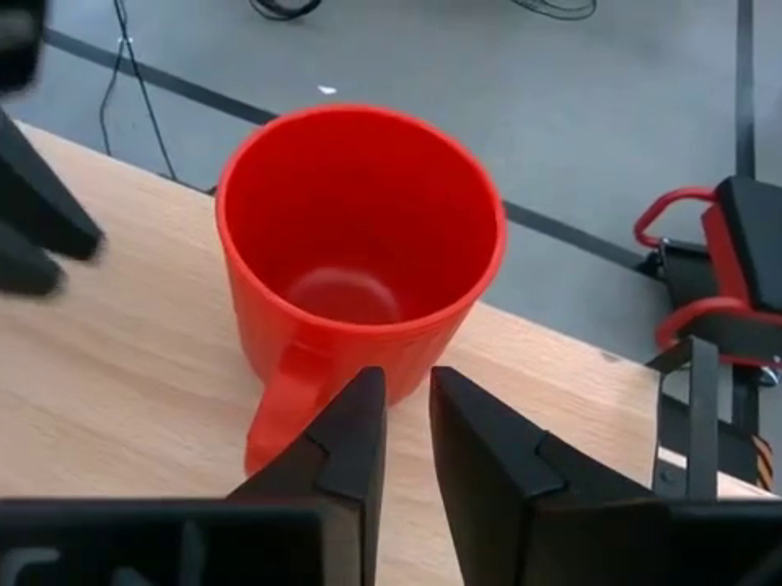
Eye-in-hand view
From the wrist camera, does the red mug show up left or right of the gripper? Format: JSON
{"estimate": "left"}
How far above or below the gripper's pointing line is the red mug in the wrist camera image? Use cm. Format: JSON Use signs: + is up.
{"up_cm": 0.9}
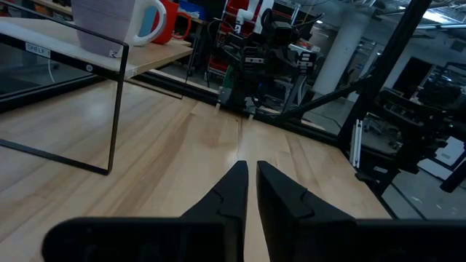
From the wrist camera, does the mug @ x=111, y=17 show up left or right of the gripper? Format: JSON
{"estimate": "left"}
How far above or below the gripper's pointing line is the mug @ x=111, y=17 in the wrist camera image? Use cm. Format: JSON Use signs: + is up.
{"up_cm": 9.2}
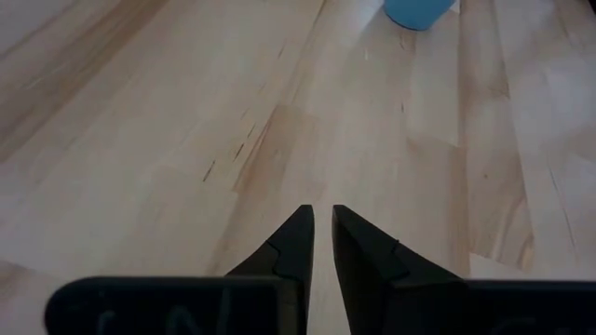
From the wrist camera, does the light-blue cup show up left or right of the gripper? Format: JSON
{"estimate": "right"}
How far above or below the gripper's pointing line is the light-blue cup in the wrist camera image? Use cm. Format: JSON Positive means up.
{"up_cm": 9.7}
